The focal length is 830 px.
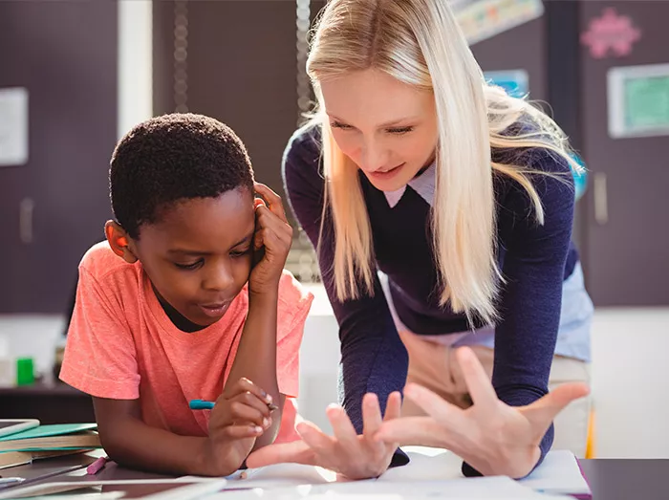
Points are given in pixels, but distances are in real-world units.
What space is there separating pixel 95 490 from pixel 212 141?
1.41ft

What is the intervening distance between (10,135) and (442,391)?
2839mm

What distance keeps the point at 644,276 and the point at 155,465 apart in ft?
8.70

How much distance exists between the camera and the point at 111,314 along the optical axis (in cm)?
108

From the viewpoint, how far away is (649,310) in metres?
3.20

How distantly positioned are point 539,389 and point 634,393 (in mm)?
2278

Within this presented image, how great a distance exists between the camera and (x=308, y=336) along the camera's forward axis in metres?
2.46

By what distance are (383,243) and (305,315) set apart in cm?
21

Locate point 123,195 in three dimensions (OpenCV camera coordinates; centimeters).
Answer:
(-26, -7, 103)

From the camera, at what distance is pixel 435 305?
4.49 ft

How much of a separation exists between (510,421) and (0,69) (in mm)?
3503

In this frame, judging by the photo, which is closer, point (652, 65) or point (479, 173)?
point (479, 173)

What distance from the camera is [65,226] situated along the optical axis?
144 inches

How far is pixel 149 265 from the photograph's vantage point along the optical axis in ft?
3.37

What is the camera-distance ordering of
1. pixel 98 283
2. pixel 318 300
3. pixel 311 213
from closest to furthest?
pixel 98 283 → pixel 311 213 → pixel 318 300

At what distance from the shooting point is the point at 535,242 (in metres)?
1.11

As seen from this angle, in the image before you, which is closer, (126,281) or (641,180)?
(126,281)

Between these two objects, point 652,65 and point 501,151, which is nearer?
point 501,151

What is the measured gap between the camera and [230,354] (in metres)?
1.12

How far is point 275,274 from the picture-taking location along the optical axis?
3.52ft

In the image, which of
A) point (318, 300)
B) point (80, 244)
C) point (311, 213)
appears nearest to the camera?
point (311, 213)

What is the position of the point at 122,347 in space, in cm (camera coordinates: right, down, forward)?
(-27, 13, 107)

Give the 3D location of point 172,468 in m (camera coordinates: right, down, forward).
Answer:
(-0.18, 0.25, 0.93)
